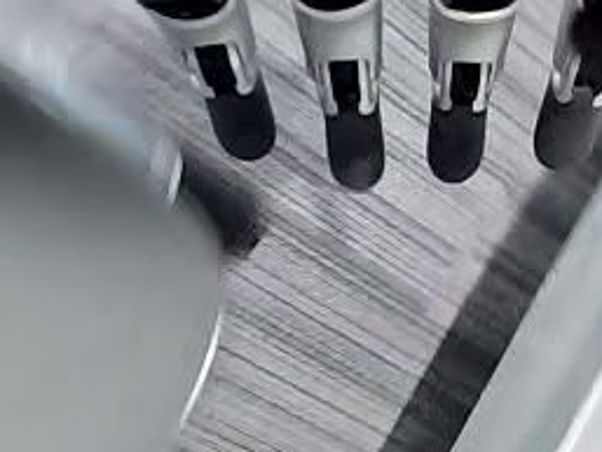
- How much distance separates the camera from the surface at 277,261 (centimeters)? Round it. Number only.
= 59
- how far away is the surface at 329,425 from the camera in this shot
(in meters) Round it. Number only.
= 0.61
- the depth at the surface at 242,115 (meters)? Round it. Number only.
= 0.19
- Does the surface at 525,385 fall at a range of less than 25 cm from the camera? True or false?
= false
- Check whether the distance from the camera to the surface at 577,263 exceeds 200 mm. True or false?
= true
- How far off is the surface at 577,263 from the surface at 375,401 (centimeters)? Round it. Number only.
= 21
